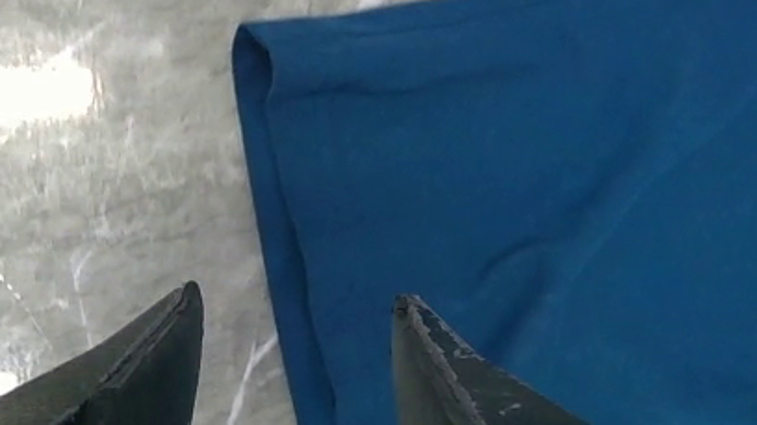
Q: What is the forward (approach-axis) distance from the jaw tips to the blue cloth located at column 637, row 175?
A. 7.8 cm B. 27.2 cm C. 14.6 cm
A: C. 14.6 cm
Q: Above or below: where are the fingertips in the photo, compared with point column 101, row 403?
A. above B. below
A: A. above
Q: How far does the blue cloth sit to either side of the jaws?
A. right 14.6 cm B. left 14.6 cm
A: A. right 14.6 cm
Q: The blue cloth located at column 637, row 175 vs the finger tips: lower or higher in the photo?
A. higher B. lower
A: A. higher
